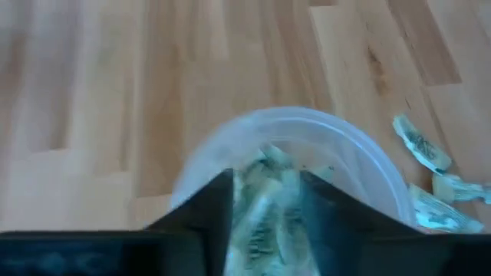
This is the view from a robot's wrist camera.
the pale green packet at column 428, row 153 offset from gripper (L/R): right 14.0 cm
the pale green packet at column 428, row 153 z distance from camera: 20.5 cm
